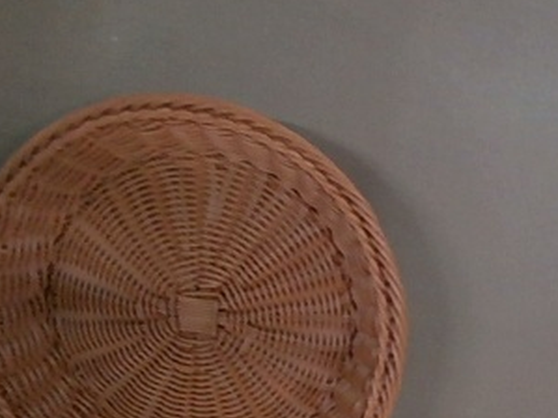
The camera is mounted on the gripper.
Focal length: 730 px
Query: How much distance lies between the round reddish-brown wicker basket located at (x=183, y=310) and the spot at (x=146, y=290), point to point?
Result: Around 30 mm.
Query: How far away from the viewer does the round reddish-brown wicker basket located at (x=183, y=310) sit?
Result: Around 518 mm.
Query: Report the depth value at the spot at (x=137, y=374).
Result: Around 533 mm.
